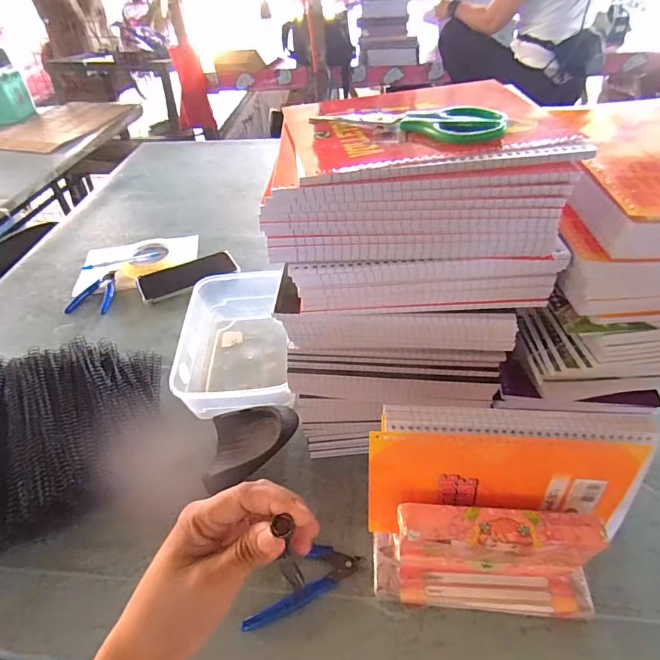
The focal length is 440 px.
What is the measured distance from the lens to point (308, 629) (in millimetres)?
392

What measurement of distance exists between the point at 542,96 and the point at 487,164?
6.144ft

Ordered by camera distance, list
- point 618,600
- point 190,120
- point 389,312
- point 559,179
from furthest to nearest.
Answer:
point 190,120
point 618,600
point 389,312
point 559,179

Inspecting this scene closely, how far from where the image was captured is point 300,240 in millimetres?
306

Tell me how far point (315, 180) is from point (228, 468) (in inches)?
12.55

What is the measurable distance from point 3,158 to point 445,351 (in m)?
2.324

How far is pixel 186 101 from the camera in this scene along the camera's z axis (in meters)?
2.152

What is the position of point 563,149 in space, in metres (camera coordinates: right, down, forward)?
(0.155, -0.120, 0.291)

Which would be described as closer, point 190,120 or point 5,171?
point 5,171

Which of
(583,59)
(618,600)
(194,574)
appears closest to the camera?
(194,574)

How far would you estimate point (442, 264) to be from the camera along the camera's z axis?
30.8cm

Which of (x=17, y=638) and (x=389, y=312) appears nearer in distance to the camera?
(x=389, y=312)

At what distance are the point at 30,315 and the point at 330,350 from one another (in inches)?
24.37

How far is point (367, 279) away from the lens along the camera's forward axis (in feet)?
1.049

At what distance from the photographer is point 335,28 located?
1973mm

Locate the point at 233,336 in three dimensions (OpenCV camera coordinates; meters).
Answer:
(-0.146, 0.010, 0.662)

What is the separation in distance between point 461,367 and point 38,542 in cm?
45.5

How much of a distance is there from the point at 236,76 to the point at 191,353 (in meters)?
1.925

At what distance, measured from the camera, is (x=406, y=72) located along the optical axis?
1.958m

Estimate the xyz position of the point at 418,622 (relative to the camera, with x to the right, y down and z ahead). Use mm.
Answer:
(79, 261, 389)

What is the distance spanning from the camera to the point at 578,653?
1.198 feet

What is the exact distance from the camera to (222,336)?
26.14 inches

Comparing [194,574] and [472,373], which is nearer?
[194,574]
